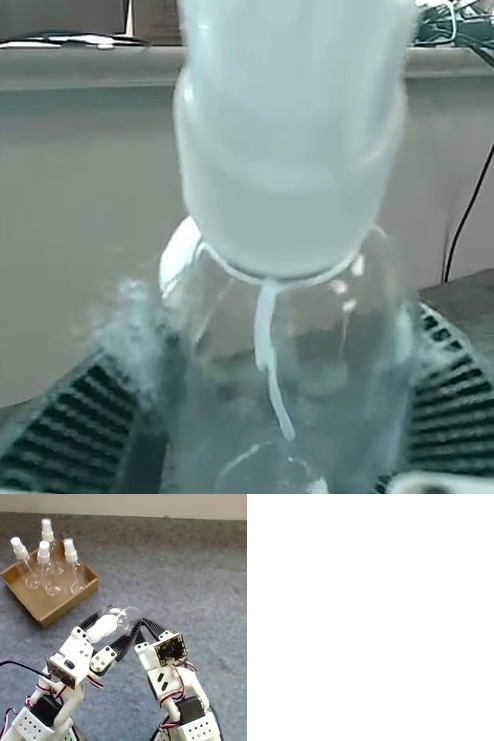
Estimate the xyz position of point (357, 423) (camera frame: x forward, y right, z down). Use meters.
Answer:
(0.106, 0.018, 0.029)

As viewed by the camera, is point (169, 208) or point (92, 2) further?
point (169, 208)

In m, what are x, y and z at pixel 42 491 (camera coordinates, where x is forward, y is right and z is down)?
(0.083, -0.026, 0.032)

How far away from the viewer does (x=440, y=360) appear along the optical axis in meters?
0.10

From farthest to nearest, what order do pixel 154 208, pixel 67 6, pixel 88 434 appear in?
1. pixel 154 208
2. pixel 67 6
3. pixel 88 434

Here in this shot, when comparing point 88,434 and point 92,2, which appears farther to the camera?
point 92,2

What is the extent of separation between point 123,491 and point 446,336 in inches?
2.25

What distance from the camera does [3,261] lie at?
1.552 ft

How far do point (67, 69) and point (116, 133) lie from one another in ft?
0.20

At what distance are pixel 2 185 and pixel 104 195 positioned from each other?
80 mm

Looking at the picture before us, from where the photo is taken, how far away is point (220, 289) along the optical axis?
10.1 centimetres

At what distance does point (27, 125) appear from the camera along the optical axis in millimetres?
459

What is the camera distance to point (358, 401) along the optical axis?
105 millimetres

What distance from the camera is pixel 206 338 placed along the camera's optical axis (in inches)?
4.10

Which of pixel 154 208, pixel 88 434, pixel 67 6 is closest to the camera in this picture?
pixel 88 434

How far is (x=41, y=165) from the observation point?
1.549ft

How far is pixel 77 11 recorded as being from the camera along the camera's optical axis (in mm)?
453

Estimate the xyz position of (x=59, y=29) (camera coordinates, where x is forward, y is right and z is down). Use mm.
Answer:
(451, -137, -158)

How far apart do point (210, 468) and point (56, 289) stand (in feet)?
1.36

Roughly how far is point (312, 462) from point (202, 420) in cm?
2.0

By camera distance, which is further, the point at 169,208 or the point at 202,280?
the point at 169,208

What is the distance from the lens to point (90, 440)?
92 millimetres

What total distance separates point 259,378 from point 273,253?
0.02 metres
